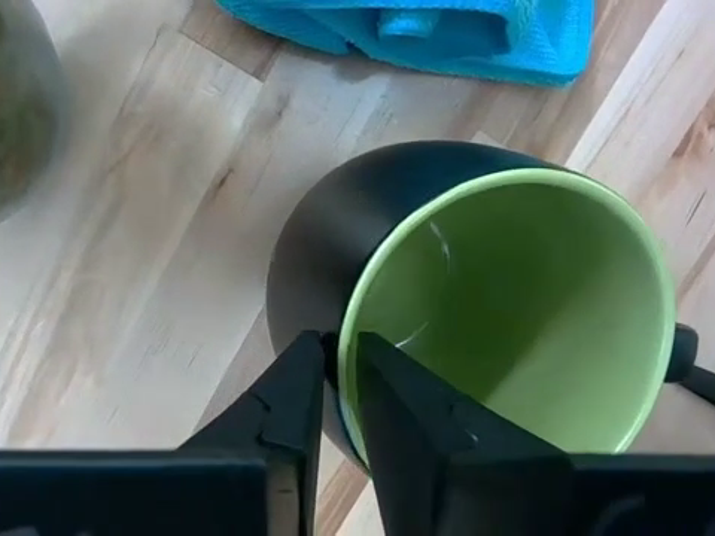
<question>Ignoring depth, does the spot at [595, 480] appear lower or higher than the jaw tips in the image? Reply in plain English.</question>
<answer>The spot at [595, 480] is lower in the image.</answer>
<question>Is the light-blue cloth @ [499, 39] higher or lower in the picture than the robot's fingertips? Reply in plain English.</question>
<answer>In the picture, the light-blue cloth @ [499, 39] appears higher than the robot's fingertips.</answer>
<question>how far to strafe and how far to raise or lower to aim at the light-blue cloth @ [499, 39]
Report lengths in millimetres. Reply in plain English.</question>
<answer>In its own frame, the gripper should go toward the light-blue cloth by 61 millimetres right and 75 millimetres up.</answer>
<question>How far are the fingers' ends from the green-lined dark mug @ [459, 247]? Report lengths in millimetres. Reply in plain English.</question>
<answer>The green-lined dark mug @ [459, 247] is located 98 millimetres from the end effector's fingertips.</answer>
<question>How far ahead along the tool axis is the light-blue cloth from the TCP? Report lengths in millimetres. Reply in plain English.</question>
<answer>Along the tool axis, the light-blue cloth sits beyond the tool tip by 95 millimetres.</answer>
